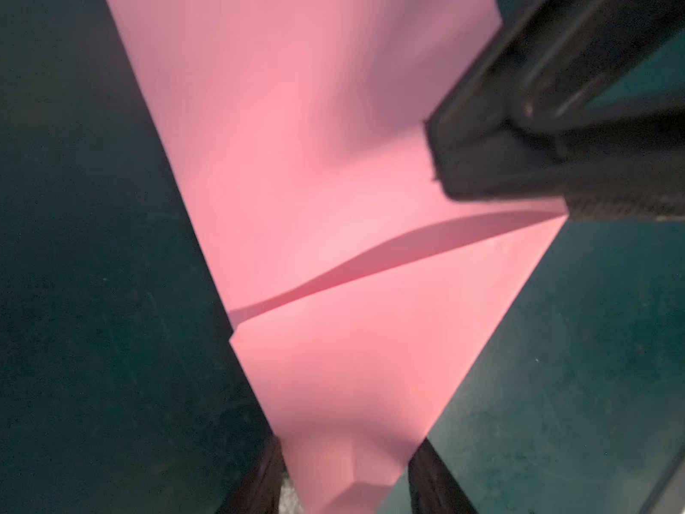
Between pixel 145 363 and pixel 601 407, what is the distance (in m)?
0.198

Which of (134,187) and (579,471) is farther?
(579,471)

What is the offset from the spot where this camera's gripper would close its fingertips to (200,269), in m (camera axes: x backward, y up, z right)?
(-0.005, 0.051, -0.048)

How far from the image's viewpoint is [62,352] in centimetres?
8.9

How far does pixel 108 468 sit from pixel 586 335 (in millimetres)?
198

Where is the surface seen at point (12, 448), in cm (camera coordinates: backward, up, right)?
(-8.6, -5.4, -10.0)

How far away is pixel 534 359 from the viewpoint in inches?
4.99

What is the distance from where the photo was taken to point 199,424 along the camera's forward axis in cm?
9.7

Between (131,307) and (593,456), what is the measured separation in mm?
208

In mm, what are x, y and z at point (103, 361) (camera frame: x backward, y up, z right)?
(-91, -31, -76)

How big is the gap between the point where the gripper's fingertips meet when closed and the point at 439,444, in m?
0.050

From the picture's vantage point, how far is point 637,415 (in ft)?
0.460

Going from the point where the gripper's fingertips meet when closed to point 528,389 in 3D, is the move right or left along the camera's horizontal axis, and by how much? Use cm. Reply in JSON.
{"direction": "right", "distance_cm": 8.4}

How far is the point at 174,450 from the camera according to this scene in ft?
0.311

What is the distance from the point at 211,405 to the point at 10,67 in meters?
0.113

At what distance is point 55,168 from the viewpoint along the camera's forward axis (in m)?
0.090

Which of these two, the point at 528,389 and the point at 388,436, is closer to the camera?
the point at 388,436

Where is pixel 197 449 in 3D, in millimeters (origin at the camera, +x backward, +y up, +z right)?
(-96, -62, -49)

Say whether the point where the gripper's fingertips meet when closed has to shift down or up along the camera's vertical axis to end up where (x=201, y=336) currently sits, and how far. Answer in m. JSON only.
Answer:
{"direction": "up", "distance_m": 0.029}

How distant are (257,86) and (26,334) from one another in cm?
9.9

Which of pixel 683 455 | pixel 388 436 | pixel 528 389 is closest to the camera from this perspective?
pixel 388 436

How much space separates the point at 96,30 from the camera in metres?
0.092

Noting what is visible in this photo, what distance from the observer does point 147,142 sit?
0.094 metres

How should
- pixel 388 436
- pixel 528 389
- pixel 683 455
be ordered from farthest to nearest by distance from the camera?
pixel 683 455
pixel 528 389
pixel 388 436

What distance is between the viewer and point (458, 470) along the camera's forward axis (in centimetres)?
11.8

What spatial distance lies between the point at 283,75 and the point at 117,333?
0.299 ft

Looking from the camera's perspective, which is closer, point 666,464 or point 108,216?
point 108,216
